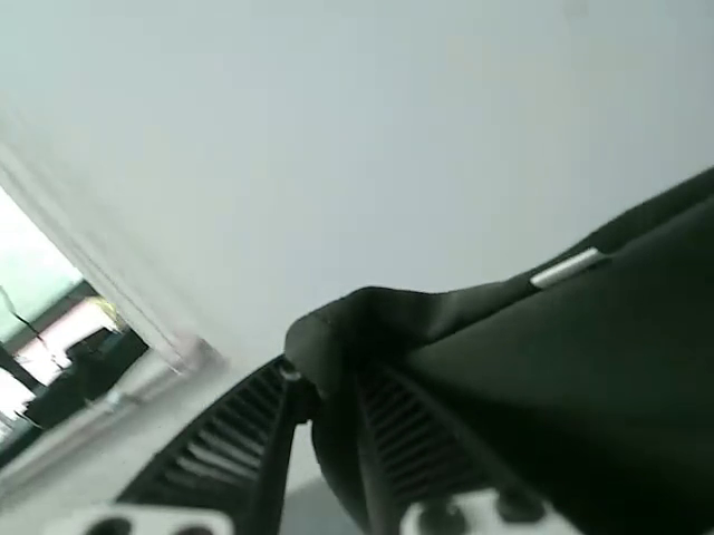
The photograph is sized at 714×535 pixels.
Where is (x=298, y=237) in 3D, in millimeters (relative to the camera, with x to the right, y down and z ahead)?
(-68, -37, 607)

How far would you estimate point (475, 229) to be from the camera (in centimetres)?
57.3

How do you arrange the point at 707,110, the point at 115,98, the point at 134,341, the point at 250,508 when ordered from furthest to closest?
the point at 134,341
the point at 115,98
the point at 707,110
the point at 250,508

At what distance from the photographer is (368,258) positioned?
60.0 centimetres

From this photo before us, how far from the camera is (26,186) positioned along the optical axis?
624 mm

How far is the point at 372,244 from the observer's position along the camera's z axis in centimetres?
59.5

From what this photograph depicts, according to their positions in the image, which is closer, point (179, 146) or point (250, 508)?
point (250, 508)

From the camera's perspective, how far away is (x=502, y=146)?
0.54 m

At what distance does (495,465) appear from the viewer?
0.09 metres

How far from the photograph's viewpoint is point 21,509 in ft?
2.73

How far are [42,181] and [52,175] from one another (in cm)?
1.6

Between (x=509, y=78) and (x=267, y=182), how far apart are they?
28.7 centimetres

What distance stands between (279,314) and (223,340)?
9.0 cm

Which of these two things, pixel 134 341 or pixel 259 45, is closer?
pixel 259 45

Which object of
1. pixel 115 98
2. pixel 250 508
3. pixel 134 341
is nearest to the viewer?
pixel 250 508

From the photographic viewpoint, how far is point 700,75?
48.5cm

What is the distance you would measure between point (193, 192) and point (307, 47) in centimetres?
21.3

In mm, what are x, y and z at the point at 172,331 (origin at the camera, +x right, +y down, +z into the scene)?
(-242, 84, 669)

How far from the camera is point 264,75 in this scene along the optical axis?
1.809ft

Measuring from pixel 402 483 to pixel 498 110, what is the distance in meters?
0.51

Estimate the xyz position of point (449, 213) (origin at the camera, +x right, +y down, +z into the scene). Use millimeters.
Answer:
(107, -62, 572)

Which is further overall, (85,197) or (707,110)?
(85,197)

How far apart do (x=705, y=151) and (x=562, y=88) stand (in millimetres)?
155
